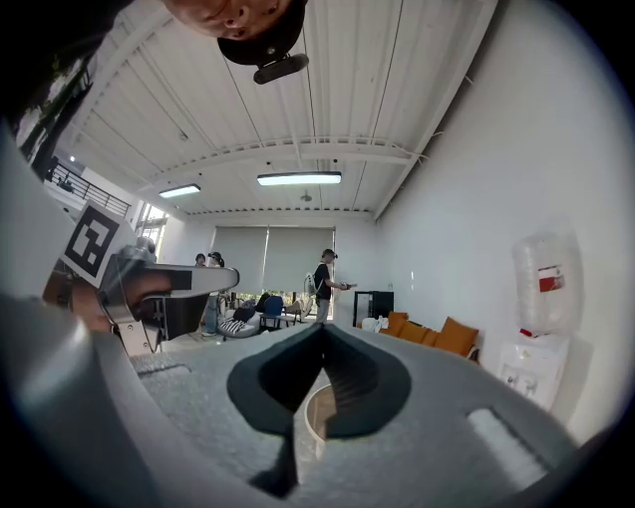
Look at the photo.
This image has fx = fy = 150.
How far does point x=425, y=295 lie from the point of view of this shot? That's 69.2 inches.
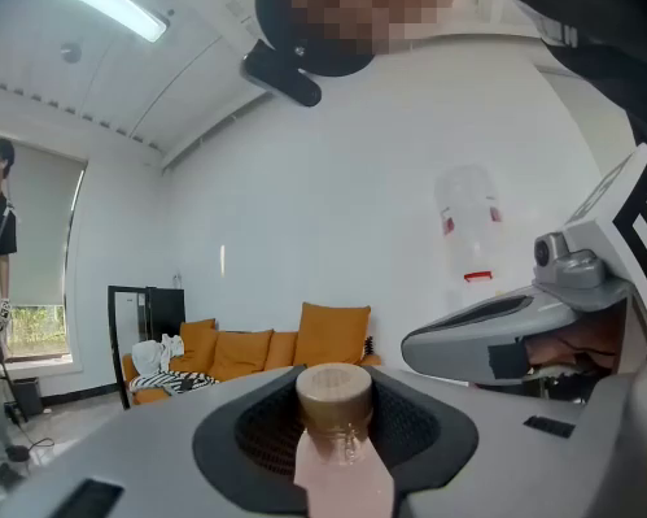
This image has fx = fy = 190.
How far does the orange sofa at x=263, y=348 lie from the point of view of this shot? That's 44.4 inches.
